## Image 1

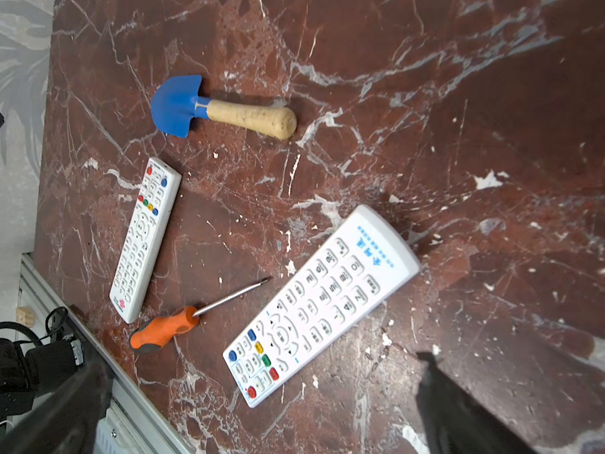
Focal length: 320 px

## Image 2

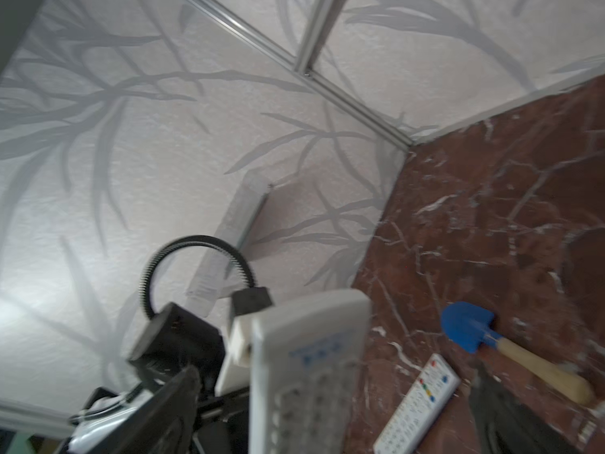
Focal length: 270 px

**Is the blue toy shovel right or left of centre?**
right

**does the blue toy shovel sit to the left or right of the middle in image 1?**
left

